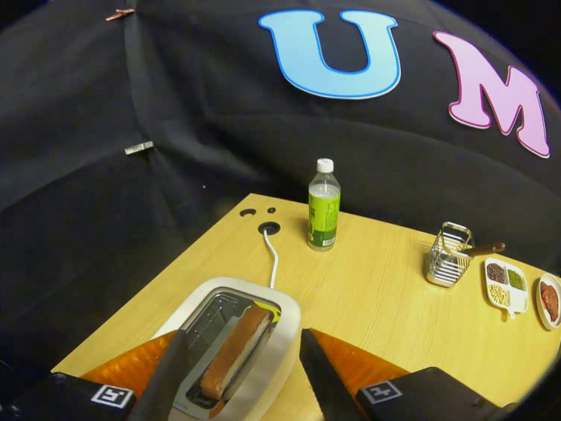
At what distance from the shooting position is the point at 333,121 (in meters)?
0.574

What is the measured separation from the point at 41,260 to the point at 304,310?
903 millimetres

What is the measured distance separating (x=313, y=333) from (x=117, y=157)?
37.50 inches

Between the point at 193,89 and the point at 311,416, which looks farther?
the point at 193,89

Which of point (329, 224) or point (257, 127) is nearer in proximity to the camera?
point (329, 224)

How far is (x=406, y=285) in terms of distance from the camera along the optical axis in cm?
41.2

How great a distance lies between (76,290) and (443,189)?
127.9 cm

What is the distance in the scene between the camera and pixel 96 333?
309 mm

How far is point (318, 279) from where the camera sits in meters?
0.450

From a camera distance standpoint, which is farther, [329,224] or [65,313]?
[65,313]

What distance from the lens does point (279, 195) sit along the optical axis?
31.25 inches

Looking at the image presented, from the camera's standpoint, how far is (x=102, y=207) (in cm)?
73.9

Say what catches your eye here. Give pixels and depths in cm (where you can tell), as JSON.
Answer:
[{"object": "white toaster", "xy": [261, 379], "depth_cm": 15.0}, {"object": "green-labelled bottle", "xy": [324, 204], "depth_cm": 48.1}, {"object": "small dish", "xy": [551, 302]}, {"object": "wooden table", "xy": [371, 313], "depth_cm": 36.6}, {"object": "wire holder", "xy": [447, 256]}]

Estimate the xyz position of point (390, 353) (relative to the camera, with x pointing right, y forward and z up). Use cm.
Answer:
(18.5, 29.1, -24.4)

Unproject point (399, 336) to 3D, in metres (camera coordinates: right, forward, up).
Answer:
(0.207, 0.315, -0.226)

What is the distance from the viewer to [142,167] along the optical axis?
2.809 feet

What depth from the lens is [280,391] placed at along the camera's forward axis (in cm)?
24.9

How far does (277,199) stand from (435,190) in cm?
46.4
